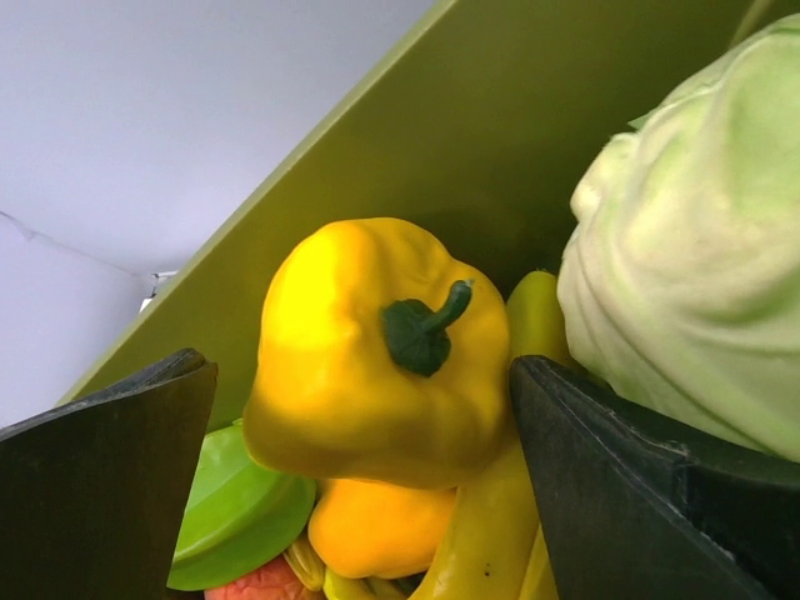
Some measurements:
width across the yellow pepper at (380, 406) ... 0.068 m
